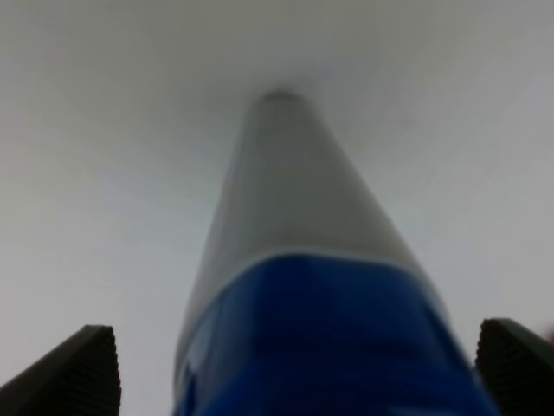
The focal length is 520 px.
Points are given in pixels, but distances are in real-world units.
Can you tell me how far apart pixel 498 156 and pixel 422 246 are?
0.05m

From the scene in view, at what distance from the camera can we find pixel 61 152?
209 mm

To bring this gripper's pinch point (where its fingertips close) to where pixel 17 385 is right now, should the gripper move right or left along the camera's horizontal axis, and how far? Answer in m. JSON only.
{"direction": "left", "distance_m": 0.050}

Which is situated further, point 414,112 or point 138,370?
point 138,370

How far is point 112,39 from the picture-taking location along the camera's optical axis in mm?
196

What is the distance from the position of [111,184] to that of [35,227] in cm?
3.8

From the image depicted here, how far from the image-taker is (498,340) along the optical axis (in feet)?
0.35

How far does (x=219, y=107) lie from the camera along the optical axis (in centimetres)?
20.5

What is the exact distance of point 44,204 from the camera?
0.709 feet

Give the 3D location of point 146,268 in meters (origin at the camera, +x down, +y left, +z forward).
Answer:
(0.024, 0.058, 0.226)

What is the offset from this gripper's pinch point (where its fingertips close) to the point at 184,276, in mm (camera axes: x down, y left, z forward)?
(-2, 45, 104)

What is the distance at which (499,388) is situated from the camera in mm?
102

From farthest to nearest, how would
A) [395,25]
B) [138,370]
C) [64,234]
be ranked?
[138,370]
[64,234]
[395,25]

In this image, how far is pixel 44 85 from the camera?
201mm

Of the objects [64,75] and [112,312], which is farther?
[112,312]

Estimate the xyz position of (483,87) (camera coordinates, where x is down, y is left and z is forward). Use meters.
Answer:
(-0.048, -0.078, 0.205)

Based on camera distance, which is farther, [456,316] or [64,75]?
[456,316]

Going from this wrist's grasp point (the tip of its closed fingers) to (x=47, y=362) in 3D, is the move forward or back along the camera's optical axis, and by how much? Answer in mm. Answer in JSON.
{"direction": "back", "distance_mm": 23}

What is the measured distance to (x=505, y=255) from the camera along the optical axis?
0.747 feet

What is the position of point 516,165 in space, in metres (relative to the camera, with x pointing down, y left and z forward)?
(-0.018, -0.095, 0.215)

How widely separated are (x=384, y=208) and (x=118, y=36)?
0.12 m

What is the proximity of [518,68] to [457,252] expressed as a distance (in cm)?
7.8

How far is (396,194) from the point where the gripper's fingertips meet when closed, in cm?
11.0

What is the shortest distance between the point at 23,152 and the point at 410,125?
0.15 metres

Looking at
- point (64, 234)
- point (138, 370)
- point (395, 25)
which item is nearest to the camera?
point (395, 25)

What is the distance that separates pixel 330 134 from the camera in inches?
8.15

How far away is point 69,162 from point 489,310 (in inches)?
7.47
